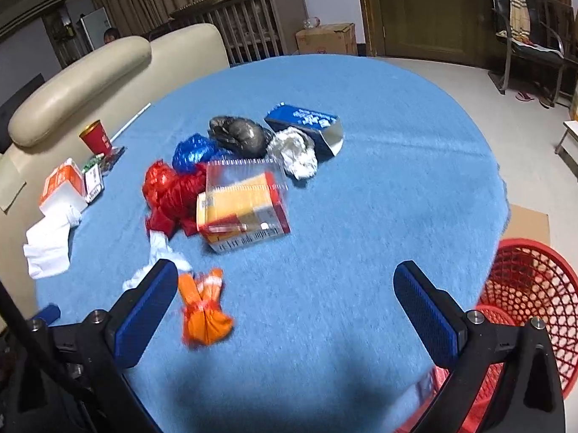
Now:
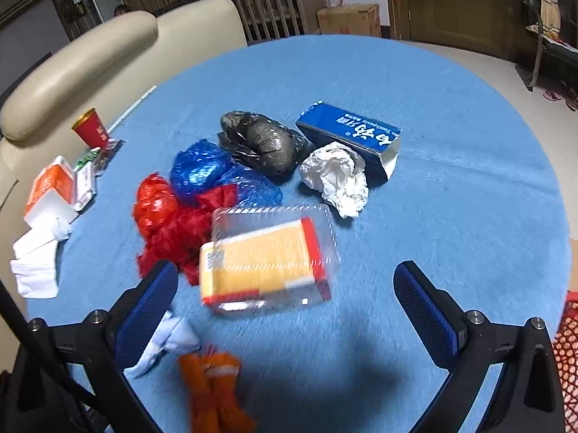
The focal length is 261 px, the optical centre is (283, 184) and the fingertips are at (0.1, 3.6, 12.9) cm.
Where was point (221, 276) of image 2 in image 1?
[211, 210]
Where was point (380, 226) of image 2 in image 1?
[327, 185]
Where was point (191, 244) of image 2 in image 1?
[189, 200]
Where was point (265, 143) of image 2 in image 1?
[242, 133]
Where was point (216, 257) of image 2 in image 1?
[207, 201]
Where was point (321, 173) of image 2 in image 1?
[281, 150]
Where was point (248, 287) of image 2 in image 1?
[229, 215]
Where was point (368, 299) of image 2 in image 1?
[318, 232]
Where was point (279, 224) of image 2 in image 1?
[250, 177]
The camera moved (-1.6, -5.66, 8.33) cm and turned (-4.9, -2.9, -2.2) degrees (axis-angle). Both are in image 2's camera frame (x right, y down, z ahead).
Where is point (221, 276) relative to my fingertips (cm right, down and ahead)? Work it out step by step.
Same point in image 1: (211, 210)
Lens distortion: small
Without the rotation = (211, 210) rotated by (4.9, 2.9, 2.2) degrees = (225, 185)
Shift in y = 185 - 276 = -91 px
Pixels from centre = 185 - 184 = 1 px
Depth = (focal length · move down - pixels from centre · move ahead) / shift = (261 · (-5.66) - 1 · 8.33) / (-91) = (-1477.26 - 8.33) / (-91) = -1485.59 / (-91) = 16.3 cm
Right of the camera ≈ -4.1 cm
Down from the camera ≈ 6.2 cm
From the fingertips = (right, down, depth) - fingertips = (-4.1, 6.2, 16.3) - (0.1, 3.6, 12.9) = (-4.2, 2.6, 3.4) cm
Between the fingers? no
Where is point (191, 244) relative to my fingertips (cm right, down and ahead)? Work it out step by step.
Same point in image 1: (189, 200)
Lens distortion: small
Without the rotation = (189, 200) rotated by (4.9, 2.9, 2.2) degrees = (204, 174)
Shift in y = 174 - 244 = -70 px
Pixels from centre = 174 - 184 = -10 px
Depth = (focal length · move down - pixels from centre · move ahead) / shift = (261 · (-5.66) - (-10) · 8.33) / (-70) = (-1477.26 - (-83.3)) / (-70) = -1393.96 / (-70) = 19.9 cm
Right of the camera ≈ -7.5 cm
Down from the camera ≈ 5.0 cm
From the fingertips = (right, down, depth) - fingertips = (-7.5, 5.0, 19.9) - (0.1, 3.6, 12.9) = (-7.6, 1.4, 7.0) cm
Between the fingers? no
